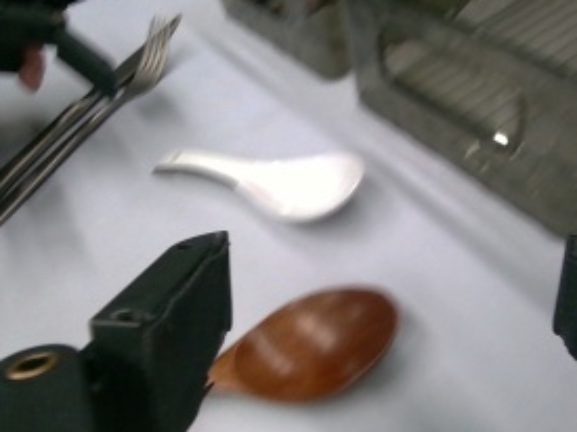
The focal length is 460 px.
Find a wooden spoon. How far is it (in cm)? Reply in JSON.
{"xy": [319, 342], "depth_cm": 16.7}
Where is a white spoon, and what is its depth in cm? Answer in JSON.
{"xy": [301, 187], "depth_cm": 21.8}
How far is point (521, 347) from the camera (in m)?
0.169
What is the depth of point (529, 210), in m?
0.197
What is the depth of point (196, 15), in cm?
38.3
